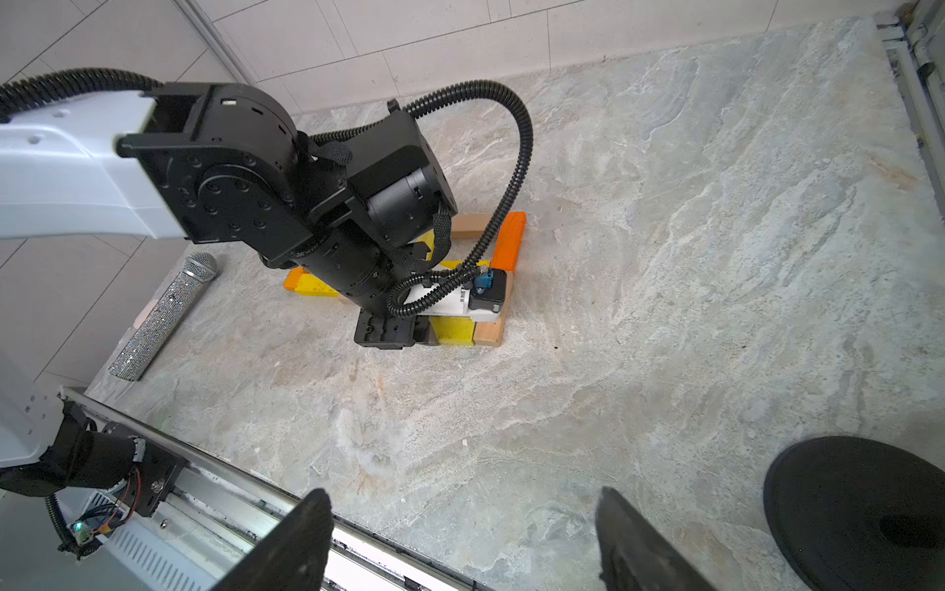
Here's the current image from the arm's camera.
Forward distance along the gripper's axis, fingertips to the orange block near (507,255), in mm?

340 mm

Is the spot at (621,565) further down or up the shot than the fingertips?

down

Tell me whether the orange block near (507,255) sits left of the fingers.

no

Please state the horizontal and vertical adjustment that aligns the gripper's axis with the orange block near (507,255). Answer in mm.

58 mm to the right and 37 mm down

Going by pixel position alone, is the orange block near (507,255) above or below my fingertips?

above

